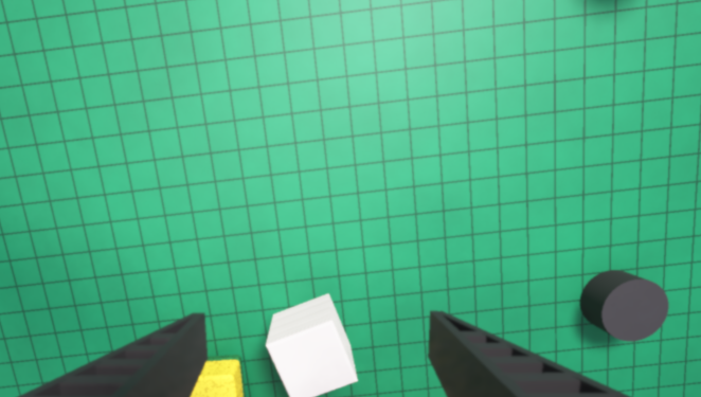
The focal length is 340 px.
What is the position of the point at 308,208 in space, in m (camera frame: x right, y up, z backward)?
(-0.032, -0.008, -0.248)

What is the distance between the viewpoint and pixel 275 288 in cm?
25.2

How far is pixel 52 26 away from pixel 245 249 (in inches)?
7.97

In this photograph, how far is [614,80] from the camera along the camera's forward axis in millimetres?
263

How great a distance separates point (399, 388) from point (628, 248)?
20.6 centimetres

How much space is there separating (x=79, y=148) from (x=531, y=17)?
12.99 inches

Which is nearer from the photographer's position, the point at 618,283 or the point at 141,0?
the point at 141,0

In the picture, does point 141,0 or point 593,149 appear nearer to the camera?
point 141,0

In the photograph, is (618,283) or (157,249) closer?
(157,249)

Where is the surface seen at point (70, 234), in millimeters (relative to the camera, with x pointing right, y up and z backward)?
(-211, -27, -229)

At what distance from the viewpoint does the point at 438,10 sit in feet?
0.798

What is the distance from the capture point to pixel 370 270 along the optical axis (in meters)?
0.259

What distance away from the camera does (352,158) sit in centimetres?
24.8

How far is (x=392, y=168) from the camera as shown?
9.93 inches

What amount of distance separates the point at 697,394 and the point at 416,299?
0.247m

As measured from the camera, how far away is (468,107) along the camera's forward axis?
9.98 inches

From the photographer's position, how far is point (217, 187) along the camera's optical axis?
0.783 feet

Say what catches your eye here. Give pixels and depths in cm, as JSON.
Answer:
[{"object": "block", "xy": [310, 349], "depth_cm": 21.2}, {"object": "cap", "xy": [624, 305], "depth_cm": 26.2}]
